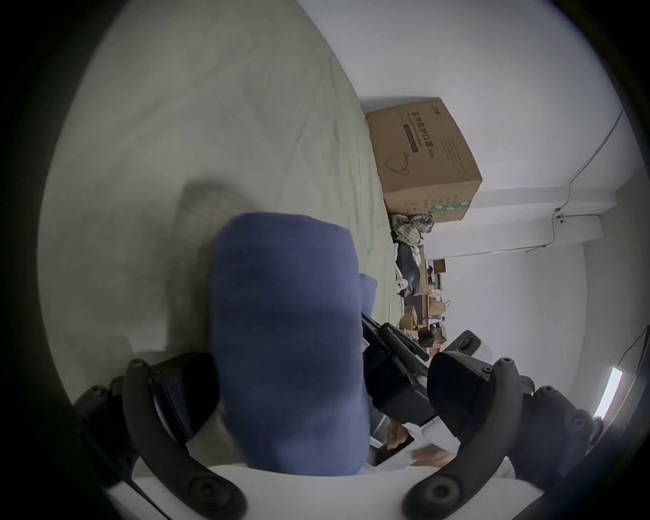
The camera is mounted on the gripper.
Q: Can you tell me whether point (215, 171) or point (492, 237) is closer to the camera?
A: Point (215, 171).
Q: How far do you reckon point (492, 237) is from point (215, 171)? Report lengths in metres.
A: About 3.578 metres.
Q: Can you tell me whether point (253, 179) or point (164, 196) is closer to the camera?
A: Point (164, 196).
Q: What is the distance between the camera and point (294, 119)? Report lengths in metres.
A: About 0.163 metres.
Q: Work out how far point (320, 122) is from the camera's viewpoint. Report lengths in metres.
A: About 0.225 metres.
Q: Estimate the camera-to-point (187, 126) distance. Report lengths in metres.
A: About 0.065 metres.
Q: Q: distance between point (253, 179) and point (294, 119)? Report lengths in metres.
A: About 0.109 metres.
